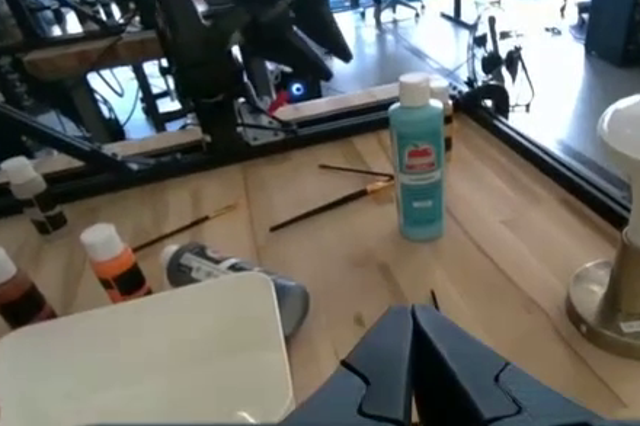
Input: From the camera's view, to catch the teal bottle near (x=416, y=114) before it topples sideways into the small orange bottle near (x=112, y=260), put the support on its left or right side?
1. right 2. left
Output: 2
Input: Would the teal bottle near (x=416, y=114) have a smaller row number than the small orange bottle near (x=112, y=260) in an image array where row 0 is the top?
1. yes 2. no
Output: 1
Input: If the picture were mirrored vertically, on which side of the small orange bottle near (x=112, y=260) would the teal bottle near (x=416, y=114) show up, right or left?
1. left 2. right
Output: 2
